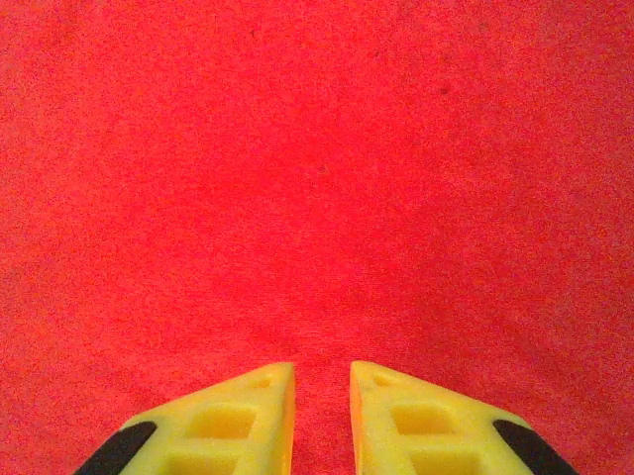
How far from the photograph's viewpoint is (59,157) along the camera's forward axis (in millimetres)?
221

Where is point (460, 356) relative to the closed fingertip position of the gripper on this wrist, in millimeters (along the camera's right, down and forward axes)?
(47, 7, 38)

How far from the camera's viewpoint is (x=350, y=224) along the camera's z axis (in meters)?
0.15

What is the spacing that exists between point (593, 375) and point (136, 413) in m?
0.19

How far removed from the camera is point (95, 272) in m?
0.20

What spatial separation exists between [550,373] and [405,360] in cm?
4.5

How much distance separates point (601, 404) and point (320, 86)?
0.14m

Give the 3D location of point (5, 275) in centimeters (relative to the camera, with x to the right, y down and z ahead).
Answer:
(-19.4, 2.5, 23.6)

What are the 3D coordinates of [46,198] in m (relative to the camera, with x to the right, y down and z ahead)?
(-0.160, -0.021, 0.224)

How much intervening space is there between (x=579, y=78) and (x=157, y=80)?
181 mm

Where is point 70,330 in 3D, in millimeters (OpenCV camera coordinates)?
(-137, 52, 210)

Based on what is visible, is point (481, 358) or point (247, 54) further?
point (247, 54)

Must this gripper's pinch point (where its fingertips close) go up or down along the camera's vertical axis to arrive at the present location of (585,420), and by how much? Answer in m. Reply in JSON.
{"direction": "down", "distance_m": 0.021}

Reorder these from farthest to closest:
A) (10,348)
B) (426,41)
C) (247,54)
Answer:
(10,348) > (247,54) > (426,41)

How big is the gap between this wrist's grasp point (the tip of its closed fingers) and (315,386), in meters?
0.06

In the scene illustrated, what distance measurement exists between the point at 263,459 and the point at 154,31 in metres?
0.21

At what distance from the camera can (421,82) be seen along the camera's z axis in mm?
140

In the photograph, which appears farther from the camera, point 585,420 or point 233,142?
point 233,142

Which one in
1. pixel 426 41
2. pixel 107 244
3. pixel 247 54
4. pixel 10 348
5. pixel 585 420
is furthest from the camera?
pixel 10 348

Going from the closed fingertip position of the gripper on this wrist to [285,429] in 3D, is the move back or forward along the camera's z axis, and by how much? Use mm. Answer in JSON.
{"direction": "back", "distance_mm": 19}

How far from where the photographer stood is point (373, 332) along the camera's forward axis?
0.14 m

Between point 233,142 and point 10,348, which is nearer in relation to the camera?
point 233,142

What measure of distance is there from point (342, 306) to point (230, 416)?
3.23 inches

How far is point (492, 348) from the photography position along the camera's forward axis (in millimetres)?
127

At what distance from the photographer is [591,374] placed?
0.381 feet

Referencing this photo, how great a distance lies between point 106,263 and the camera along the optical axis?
20.0cm

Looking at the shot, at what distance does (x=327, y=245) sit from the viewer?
15.2 cm
